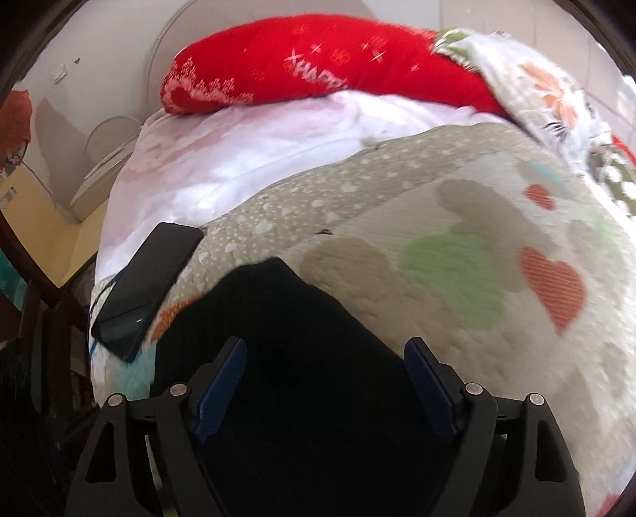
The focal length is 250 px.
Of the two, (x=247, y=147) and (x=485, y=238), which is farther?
(x=247, y=147)

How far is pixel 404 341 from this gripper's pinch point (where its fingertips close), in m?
0.055

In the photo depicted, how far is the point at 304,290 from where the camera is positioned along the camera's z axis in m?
0.140

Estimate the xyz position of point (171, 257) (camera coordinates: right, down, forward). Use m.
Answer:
(-0.157, -0.017, 0.216)

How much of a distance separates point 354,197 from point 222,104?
1.857 ft

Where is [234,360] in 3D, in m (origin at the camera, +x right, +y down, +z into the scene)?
(-0.038, 0.037, 0.095)

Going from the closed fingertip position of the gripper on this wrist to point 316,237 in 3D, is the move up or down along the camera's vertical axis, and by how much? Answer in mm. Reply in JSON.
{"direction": "up", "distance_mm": 68}

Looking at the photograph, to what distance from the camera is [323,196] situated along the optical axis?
9.37 inches

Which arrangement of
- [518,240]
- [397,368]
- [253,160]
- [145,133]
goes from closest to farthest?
[397,368] < [518,240] < [253,160] < [145,133]

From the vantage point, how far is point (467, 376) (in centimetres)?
12.8

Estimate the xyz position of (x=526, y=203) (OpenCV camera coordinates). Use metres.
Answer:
(0.232, -0.082, 0.202)

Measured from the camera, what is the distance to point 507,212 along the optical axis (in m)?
0.201

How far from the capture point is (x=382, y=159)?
0.268 meters

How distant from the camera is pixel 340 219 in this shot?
218mm

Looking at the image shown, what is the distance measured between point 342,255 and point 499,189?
0.207m

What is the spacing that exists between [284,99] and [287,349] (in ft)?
1.969

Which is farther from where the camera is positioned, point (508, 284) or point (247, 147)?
point (247, 147)

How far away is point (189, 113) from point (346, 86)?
51.5 cm

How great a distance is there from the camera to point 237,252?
0.698ft

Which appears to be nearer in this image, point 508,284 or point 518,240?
point 508,284

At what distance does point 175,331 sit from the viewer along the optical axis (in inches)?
5.36

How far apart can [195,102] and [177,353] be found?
696 mm

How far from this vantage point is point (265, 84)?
0.438 m

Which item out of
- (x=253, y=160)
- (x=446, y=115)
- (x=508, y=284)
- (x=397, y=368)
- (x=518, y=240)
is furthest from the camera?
(x=446, y=115)

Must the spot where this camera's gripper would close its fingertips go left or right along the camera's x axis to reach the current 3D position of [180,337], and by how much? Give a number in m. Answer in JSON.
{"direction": "left", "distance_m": 0.092}

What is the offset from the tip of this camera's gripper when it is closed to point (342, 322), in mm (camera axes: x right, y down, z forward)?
(8, -11, 0)

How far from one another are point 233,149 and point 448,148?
338 millimetres
